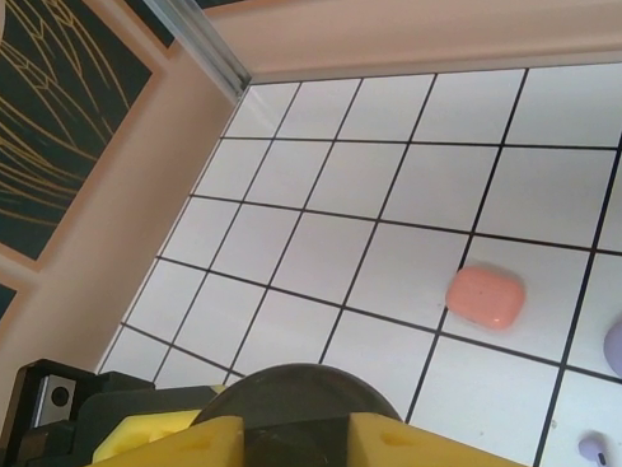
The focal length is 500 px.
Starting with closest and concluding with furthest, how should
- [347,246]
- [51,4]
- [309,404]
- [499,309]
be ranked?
1. [309,404]
2. [499,309]
3. [347,246]
4. [51,4]

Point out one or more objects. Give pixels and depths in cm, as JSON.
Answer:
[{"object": "black case", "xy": [299, 454], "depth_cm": 9.1}, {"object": "salmon case", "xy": [486, 297], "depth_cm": 41.9}]

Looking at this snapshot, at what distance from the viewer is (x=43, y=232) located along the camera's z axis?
62.0cm

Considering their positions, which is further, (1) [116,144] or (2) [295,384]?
(1) [116,144]

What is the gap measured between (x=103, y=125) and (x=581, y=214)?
57.3cm

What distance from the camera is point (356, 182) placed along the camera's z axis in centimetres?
57.4

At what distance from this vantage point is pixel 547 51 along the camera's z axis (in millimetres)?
539

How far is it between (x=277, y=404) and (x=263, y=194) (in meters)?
0.548

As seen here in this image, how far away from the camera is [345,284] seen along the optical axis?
1.682ft

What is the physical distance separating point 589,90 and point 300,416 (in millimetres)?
505

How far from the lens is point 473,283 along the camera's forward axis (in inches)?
16.92

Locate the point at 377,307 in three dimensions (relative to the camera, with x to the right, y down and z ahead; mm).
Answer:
(63, 71, 483)

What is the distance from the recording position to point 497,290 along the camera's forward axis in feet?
1.369

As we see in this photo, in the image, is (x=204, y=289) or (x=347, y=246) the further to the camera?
(x=204, y=289)

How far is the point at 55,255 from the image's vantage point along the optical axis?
635 millimetres

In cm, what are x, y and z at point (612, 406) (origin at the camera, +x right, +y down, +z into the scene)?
(21.2, 12.2, 35.6)

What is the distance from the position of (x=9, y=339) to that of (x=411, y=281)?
0.493 meters

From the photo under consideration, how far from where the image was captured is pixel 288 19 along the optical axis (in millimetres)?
675
